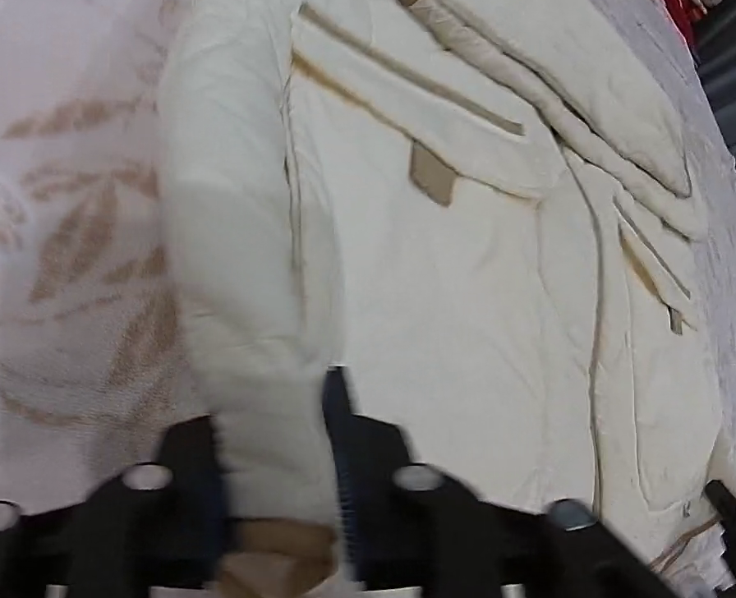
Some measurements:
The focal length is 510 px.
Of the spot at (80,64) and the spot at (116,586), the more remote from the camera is the spot at (80,64).
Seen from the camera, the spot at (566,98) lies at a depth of 0.311 m.
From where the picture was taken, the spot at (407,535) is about 0.075 m away.
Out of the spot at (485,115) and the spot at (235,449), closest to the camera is the spot at (235,449).
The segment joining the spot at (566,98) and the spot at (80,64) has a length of 0.298 m.
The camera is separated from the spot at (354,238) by 0.170 m.
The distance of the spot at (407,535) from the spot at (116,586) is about 0.044 m.
